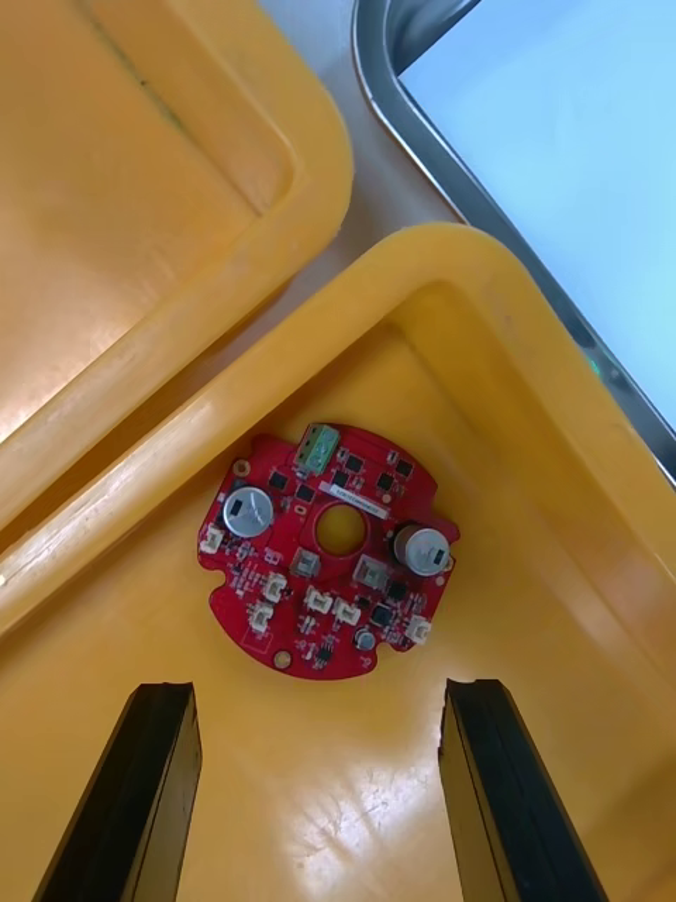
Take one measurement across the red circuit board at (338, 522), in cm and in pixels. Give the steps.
True size ≈ 9.0 cm
Opposite edges: (274, 668), (376, 436)
Apparent size = sqrt((376 - 274)^2 + (668 - 436)^2) = 253 px
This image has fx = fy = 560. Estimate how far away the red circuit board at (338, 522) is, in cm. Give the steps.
Distance = focal length * true size / apparent size = 560 * 9.0 / 253 = 19.9 cm
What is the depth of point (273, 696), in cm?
21.4
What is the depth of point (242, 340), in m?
0.140
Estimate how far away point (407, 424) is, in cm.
20.8
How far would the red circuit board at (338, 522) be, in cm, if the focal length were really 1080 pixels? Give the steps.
Distance = focal length * true size / apparent size = 1080 * 9.0 / 253 = 38.4 cm
